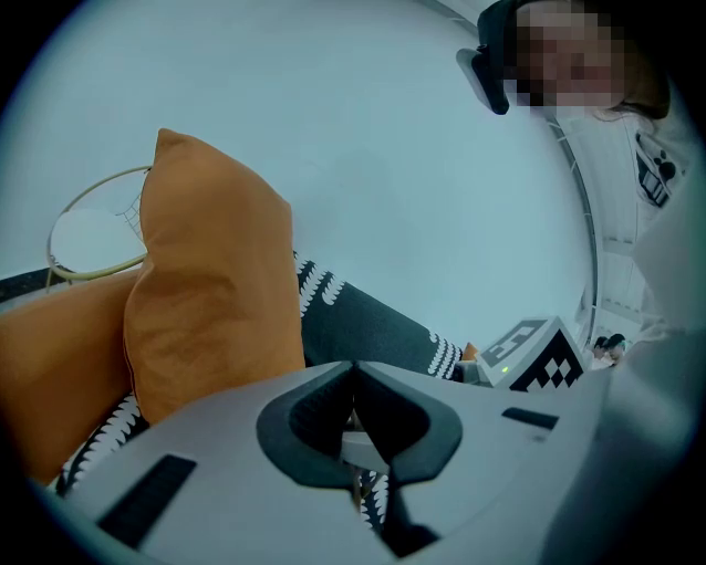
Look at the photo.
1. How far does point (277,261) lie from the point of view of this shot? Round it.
Estimated at 31 centimetres.
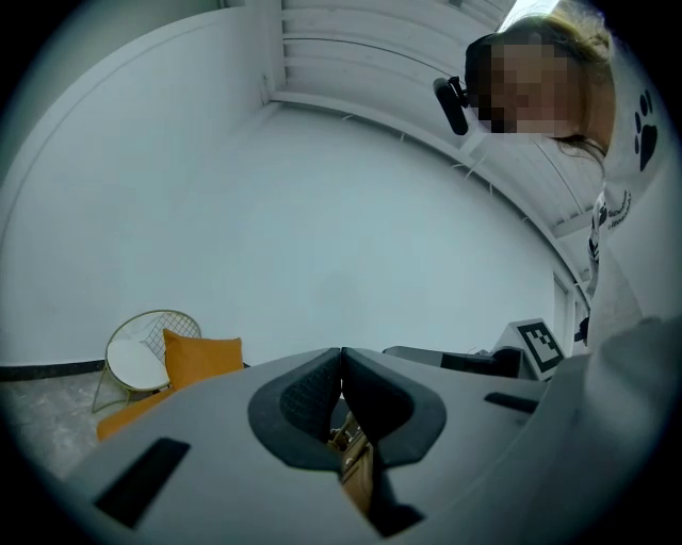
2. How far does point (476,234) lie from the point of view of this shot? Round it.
Estimated at 115 centimetres.
